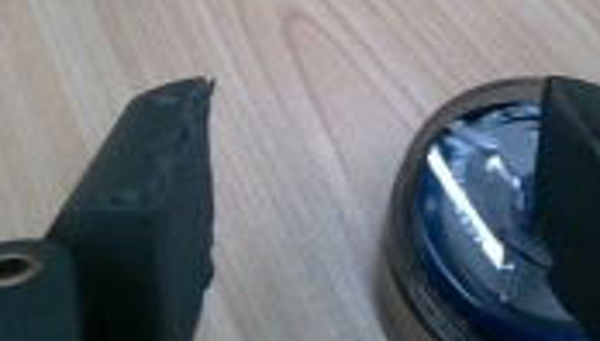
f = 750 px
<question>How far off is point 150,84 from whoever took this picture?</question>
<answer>140 mm</answer>
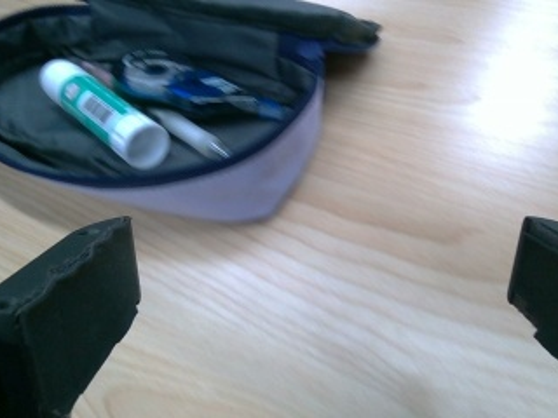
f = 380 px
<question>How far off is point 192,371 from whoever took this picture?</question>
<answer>148 mm</answer>
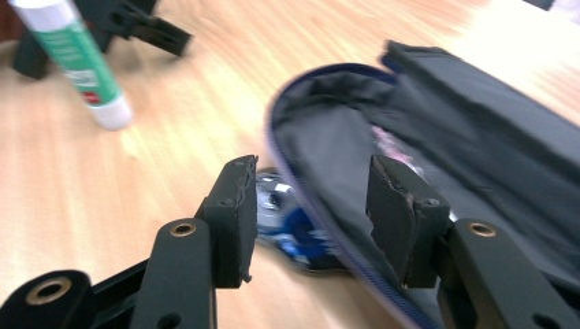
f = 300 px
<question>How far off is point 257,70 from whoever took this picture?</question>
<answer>276 mm</answer>
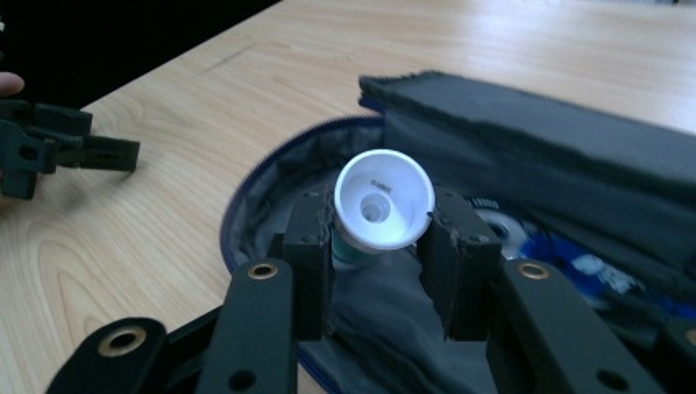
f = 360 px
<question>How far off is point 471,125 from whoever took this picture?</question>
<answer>173 mm</answer>
